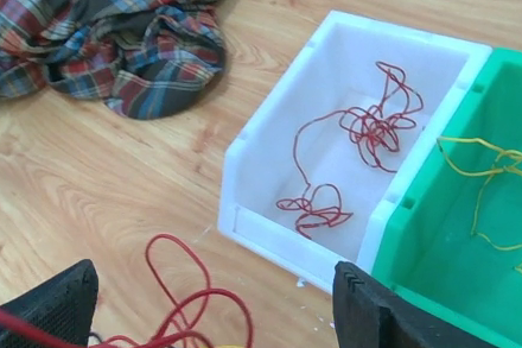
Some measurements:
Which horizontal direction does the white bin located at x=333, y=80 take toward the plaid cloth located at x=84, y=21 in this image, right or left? left
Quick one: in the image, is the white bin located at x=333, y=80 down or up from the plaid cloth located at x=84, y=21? down
